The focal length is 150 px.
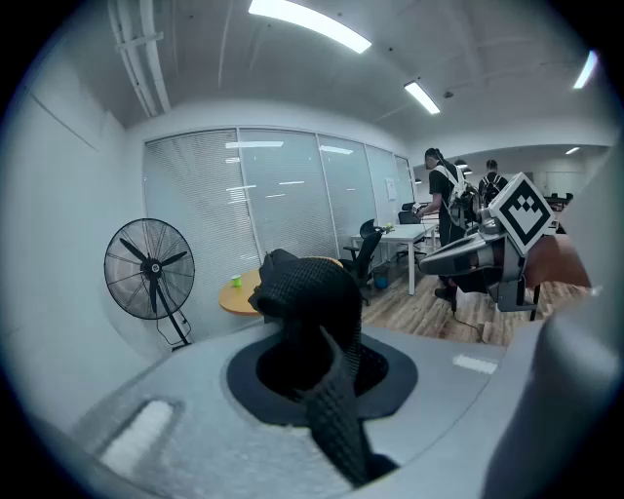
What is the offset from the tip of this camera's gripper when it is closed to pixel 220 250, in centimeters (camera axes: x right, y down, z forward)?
(-97.9, -1.5, 128.2)

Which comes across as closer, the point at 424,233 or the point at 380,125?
the point at 424,233

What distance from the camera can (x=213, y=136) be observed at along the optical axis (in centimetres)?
120.5

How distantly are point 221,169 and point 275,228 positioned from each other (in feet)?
2.940

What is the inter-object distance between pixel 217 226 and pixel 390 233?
2.124m

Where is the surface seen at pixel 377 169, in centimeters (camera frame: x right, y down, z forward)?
(128.7, -157.7, 261.8)

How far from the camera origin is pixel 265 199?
1599 mm

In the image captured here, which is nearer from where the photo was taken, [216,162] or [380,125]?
[216,162]

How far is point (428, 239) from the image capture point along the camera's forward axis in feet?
9.527

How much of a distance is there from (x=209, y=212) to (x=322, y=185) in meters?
1.460

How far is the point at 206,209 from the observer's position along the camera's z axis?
1.283 meters

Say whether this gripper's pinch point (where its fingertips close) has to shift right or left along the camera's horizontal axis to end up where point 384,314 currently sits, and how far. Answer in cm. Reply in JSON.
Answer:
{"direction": "right", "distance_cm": 77.5}

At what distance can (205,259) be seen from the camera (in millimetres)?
1313

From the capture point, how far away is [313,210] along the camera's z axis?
1929 millimetres

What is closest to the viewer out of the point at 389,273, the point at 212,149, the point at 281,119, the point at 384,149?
the point at 212,149

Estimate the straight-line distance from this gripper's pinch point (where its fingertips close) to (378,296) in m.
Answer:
1.995

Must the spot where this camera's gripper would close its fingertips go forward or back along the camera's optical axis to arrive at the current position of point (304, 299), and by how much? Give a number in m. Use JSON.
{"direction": "back", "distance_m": 0.030}

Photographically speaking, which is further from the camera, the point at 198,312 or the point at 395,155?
the point at 395,155

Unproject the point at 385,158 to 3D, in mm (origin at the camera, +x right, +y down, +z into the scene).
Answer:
(1583, -1965, 2764)

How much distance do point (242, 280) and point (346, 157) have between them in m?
2.336

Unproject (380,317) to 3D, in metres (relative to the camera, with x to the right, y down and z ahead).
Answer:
(0.725, 0.758, 1.425)

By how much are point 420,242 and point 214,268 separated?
3.645 m

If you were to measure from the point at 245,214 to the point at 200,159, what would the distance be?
31.17 inches

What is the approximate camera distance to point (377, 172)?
102.99 inches

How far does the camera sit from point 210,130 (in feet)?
3.802

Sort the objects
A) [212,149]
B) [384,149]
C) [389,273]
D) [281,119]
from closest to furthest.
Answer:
1. [212,149]
2. [281,119]
3. [389,273]
4. [384,149]

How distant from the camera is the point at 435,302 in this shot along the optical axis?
136.3 cm
